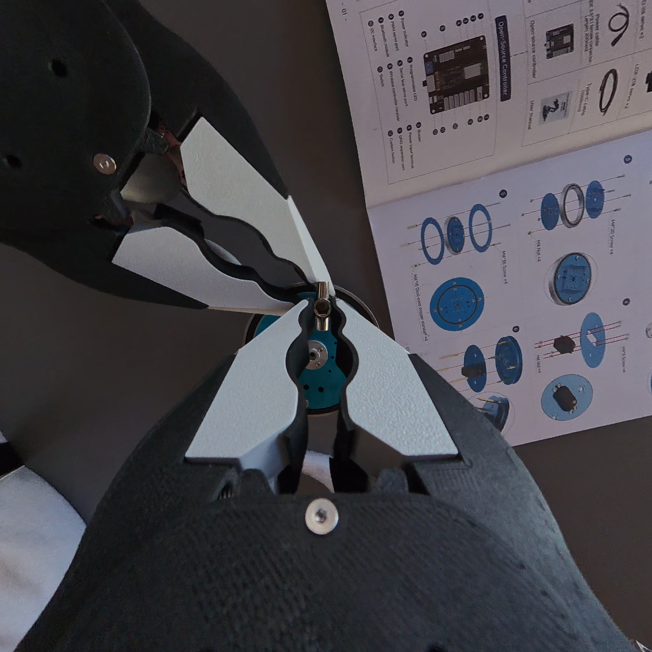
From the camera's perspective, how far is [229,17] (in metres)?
0.163

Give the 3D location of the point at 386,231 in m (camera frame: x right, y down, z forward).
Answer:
(0.042, -0.065, 0.189)

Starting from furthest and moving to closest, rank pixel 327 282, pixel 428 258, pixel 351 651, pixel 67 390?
pixel 67 390 → pixel 428 258 → pixel 327 282 → pixel 351 651

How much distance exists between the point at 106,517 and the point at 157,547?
17 mm

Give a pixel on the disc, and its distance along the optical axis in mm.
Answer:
[319,381], 187 mm

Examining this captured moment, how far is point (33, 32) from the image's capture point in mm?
72

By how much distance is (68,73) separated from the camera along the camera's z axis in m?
0.077

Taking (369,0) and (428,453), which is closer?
(428,453)

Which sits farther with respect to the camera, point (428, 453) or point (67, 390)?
point (67, 390)

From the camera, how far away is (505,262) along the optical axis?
19.4 centimetres

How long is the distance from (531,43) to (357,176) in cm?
11.5

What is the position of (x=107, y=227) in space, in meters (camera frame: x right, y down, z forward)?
(-0.082, -0.037, 0.103)

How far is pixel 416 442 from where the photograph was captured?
0.067 metres

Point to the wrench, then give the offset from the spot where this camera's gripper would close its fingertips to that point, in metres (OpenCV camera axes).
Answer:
(322, 310), offset (0.000, 0.005, -0.014)

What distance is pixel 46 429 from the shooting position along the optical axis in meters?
0.223

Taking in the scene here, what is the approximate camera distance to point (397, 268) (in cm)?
19.4

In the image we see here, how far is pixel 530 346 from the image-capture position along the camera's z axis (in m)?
0.208

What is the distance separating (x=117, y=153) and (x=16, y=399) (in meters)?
0.246

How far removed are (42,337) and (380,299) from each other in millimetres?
255
